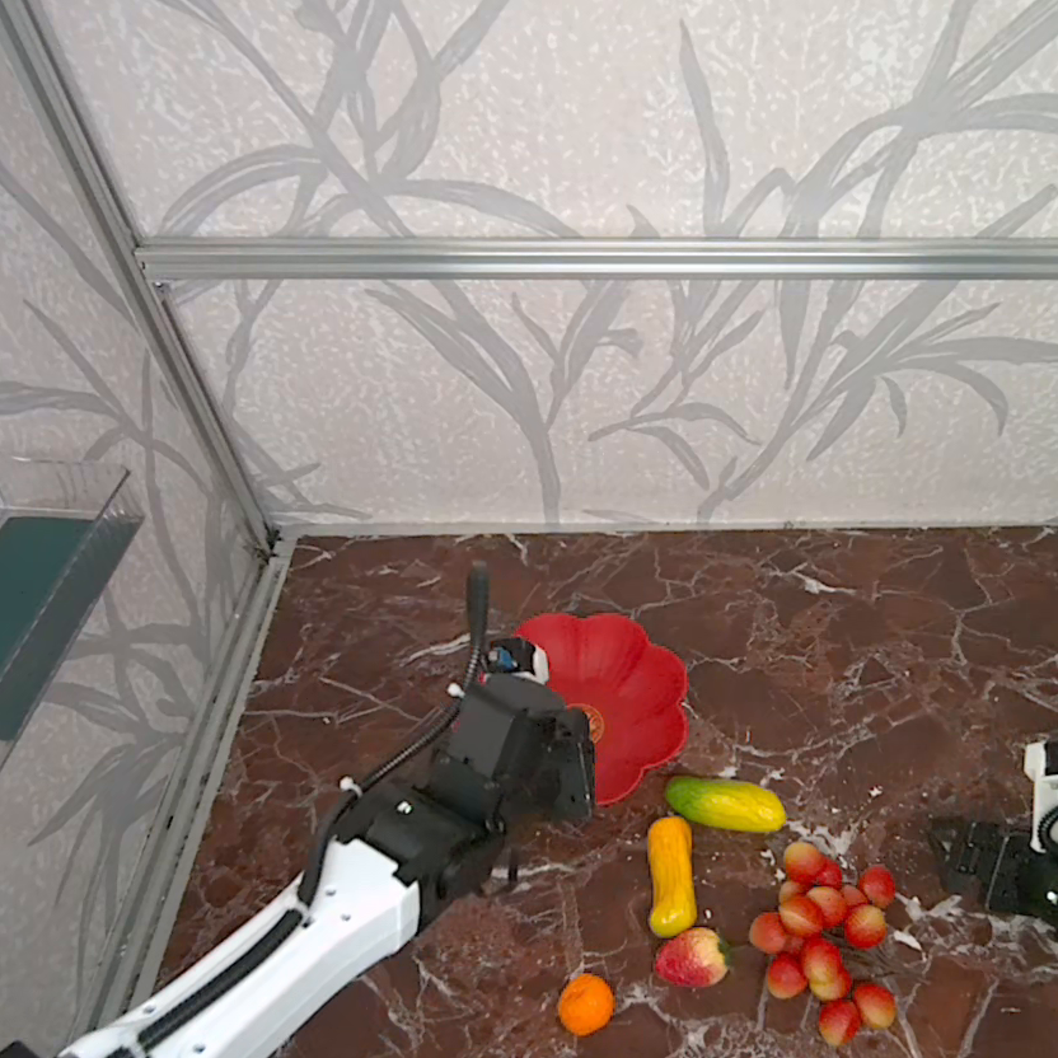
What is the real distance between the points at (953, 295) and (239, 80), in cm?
73.9
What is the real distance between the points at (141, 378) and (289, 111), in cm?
33.8
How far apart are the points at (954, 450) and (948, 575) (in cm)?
15.9
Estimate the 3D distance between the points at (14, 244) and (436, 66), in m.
0.402
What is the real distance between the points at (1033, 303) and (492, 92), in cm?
60.8
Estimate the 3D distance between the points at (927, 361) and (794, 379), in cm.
15.5
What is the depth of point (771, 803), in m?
0.947
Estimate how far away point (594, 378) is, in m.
1.108
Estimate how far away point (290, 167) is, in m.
0.907
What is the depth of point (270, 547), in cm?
124.7
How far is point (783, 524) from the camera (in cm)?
127.5
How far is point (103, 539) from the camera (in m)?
0.741
